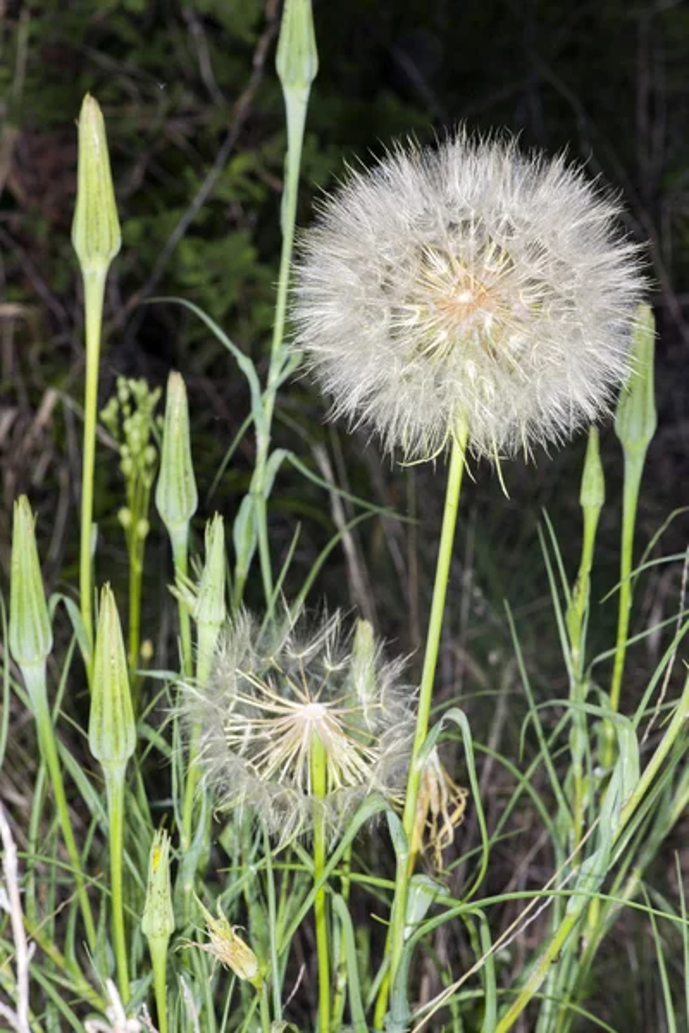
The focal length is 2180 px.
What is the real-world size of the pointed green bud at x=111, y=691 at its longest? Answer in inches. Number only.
1.8
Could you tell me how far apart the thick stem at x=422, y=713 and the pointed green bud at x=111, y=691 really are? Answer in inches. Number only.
3.1
